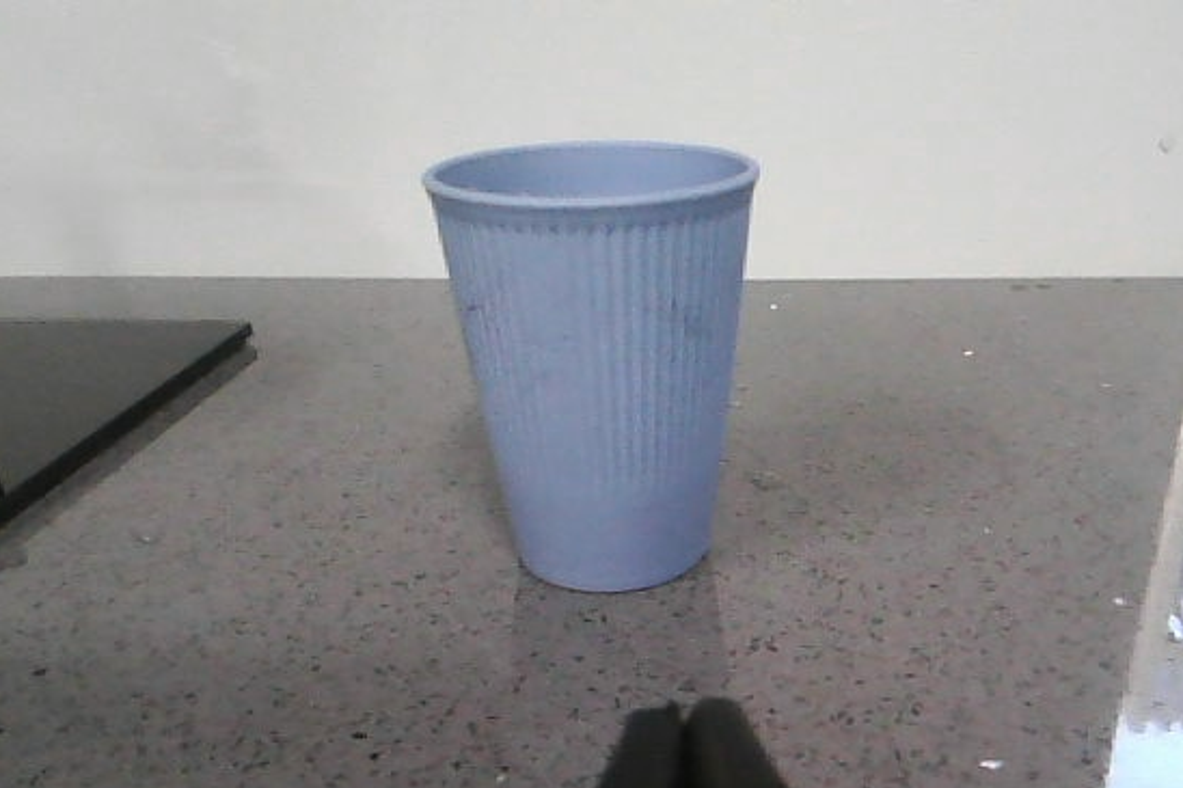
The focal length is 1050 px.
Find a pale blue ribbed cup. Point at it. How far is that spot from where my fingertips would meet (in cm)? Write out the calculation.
Where the fingertips would meet: pixel (698, 782), depth ≈ 11.7 cm
Pale blue ribbed cup: pixel (594, 253), depth ≈ 23.1 cm
Forward = object depth - fingertip depth = 23.1 - 11.7 = 11.4 cm
Right of the fingertips ≈ -2.2 cm
Down from the fingertips ≈ -8.5 cm
Straight-line distance = √(forward² + right² + down²) = √(11.4² + (-2.2)² + (-8.5)²) = 14.4 cm
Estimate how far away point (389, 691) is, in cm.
24.8
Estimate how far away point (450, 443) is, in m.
0.381
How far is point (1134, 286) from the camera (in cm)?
53.8
